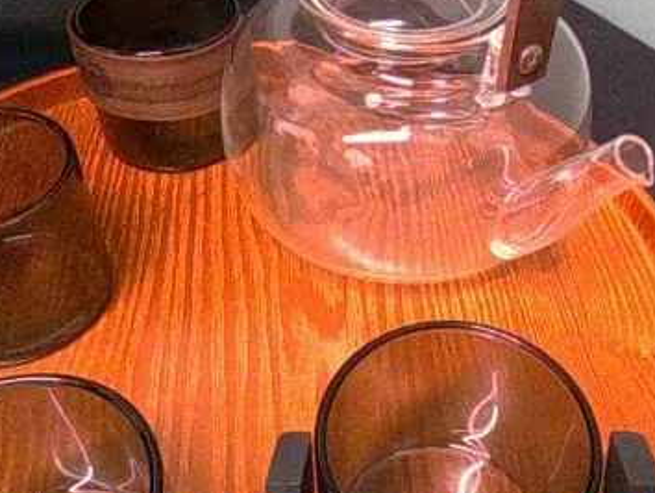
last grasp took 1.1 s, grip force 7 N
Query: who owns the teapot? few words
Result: Can't tell from the photo.
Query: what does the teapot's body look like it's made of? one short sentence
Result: It looks like clear glass.
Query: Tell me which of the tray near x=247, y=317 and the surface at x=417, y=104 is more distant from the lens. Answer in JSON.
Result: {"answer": "tray near x=247, y=317"}
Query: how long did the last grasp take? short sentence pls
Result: The last grasp took 1.1 s.
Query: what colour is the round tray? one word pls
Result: Orange
